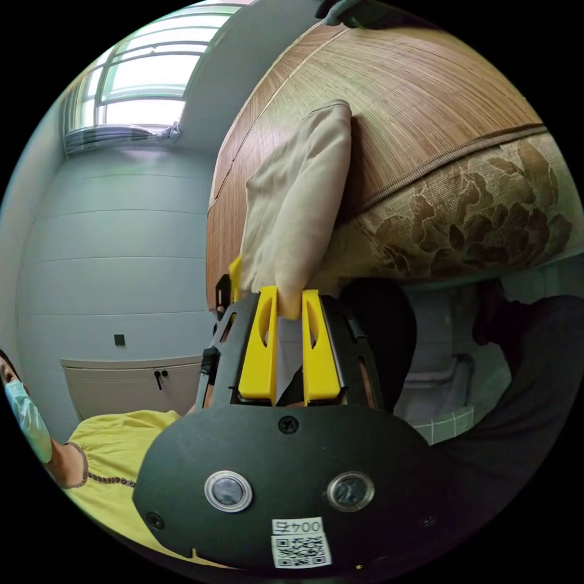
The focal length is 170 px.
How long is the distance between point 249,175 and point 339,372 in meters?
0.690

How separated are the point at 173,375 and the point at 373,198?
5.960 feet

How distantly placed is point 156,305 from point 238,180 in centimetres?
136.5

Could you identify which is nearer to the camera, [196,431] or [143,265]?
[196,431]

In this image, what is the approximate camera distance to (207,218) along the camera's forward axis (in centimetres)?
111.9

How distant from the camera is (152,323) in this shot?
1.252 meters

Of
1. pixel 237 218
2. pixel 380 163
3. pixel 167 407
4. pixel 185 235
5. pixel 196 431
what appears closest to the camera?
pixel 196 431

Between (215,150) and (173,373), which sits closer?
(173,373)

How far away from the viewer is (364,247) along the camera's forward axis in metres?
0.214

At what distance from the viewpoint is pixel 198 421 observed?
0.140 ft

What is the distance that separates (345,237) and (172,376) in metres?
1.760

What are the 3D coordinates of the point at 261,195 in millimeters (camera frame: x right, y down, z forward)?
(-66, -230, 348)

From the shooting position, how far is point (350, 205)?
21.4 cm

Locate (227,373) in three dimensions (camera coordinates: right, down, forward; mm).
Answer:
(-27, 33, 65)

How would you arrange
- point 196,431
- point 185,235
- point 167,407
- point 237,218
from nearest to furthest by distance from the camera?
point 196,431
point 237,218
point 167,407
point 185,235

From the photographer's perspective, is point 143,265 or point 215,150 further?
point 215,150

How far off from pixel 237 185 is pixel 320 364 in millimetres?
804

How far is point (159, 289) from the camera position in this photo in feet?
4.368

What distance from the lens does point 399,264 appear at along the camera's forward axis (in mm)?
202

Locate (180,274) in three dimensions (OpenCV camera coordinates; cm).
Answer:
(-108.7, -21.5, 147.1)

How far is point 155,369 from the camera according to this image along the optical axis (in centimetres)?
116.4

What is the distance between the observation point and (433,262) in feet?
0.571

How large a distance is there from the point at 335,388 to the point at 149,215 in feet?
7.174
